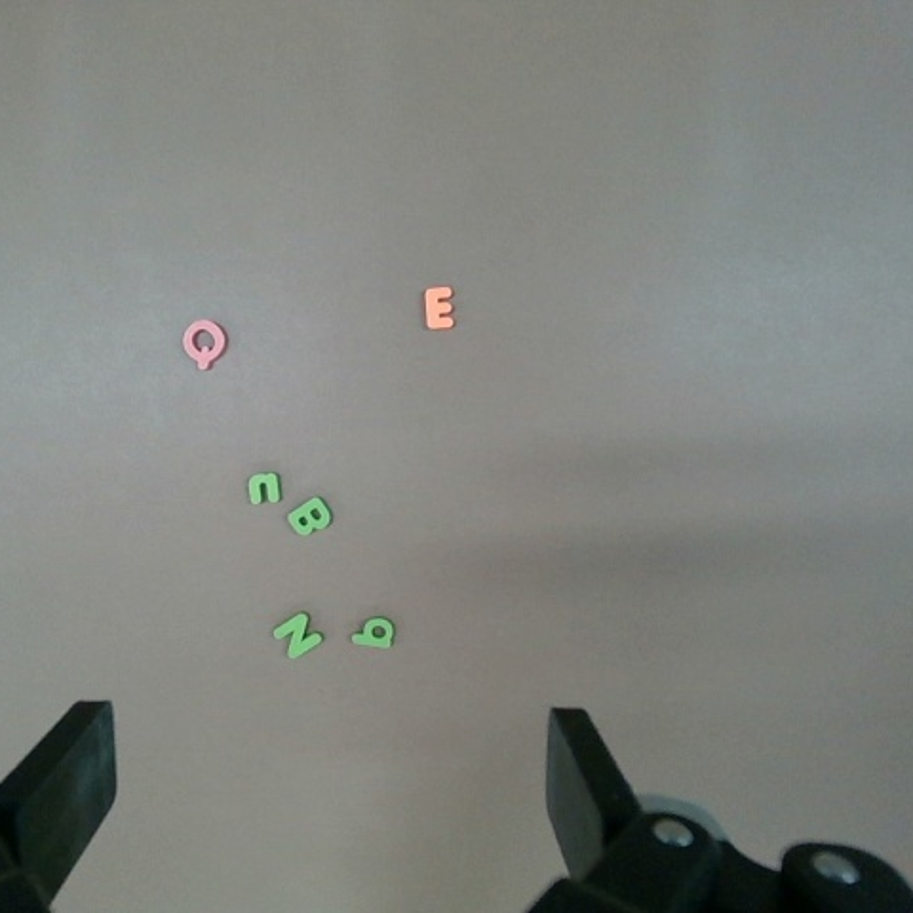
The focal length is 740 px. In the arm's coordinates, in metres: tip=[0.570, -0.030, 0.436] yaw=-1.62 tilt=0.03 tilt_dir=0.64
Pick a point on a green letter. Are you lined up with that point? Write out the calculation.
Green letter: pixel (310, 518)
Where the gripper would land: (379, 506)
Gap right in the image ≈ -0.056 m
Gap up in the image ≈ -0.009 m
Image right, in the arm's axes = (cos(yaw), sin(yaw)) = (cos(-1.62), sin(-1.62)) = (-0.049, -0.999)
Image up, in the arm's axes = (-sin(yaw), cos(yaw)) = (0.999, -0.049)
Move = gap right × image right + gap up × image up = -0.056 × (-0.049, -0.999) + (-0.009) × (0.999, -0.049) = (-0.006, 0.056) m
Target = tip + move = (0.570, -0.030) + (-0.006, 0.056) = (0.564, 0.026) m
Distance to move = √((-0.006)² + 0.056²) = 0.056 m
Lined up (within 0.02 m)? 0.056 ≥ 0.02, so no
